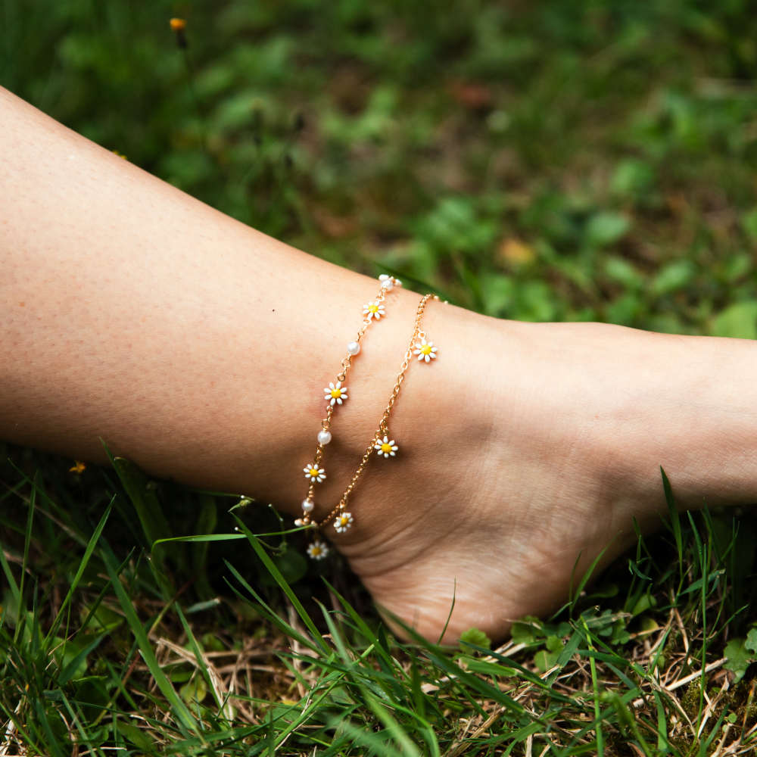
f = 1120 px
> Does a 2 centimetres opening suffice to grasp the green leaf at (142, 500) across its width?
Yes.
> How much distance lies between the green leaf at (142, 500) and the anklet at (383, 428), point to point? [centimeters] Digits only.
8.2
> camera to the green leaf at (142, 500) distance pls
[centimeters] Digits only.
36.6
